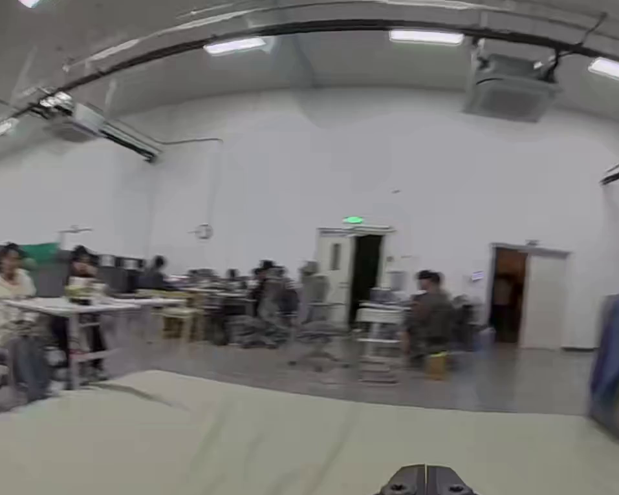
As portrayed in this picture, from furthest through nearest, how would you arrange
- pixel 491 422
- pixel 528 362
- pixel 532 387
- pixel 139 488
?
pixel 528 362 > pixel 532 387 > pixel 491 422 > pixel 139 488

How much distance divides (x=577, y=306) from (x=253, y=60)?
8.34 m

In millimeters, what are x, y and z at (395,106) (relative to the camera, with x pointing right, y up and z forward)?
(1650, 3061, 7453)

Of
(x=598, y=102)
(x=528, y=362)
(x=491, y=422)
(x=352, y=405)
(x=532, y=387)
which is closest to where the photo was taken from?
(x=491, y=422)

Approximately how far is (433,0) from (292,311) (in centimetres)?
440.4

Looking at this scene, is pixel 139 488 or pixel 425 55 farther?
pixel 425 55

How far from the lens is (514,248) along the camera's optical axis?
641.4 centimetres

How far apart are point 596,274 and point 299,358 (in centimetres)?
606.5

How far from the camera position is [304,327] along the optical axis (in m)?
4.11

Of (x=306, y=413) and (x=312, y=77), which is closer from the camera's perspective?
(x=306, y=413)

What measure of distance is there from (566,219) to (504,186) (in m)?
1.47

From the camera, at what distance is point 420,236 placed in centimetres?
699.3

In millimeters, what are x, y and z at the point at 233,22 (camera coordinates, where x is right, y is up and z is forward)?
(-1433, 3582, 5312)

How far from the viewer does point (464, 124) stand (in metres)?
6.97

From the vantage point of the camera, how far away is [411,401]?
293.2 cm

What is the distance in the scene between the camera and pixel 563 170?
6.23 metres

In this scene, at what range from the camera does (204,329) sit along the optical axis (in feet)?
17.99

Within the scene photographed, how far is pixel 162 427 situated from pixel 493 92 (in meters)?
4.29

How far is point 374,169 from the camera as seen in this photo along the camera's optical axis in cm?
741.7

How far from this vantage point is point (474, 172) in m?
6.80

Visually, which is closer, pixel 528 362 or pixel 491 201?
pixel 528 362

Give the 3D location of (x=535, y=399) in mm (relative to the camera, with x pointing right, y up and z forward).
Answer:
(2254, -1519, 2987)

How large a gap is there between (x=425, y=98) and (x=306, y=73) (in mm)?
2512
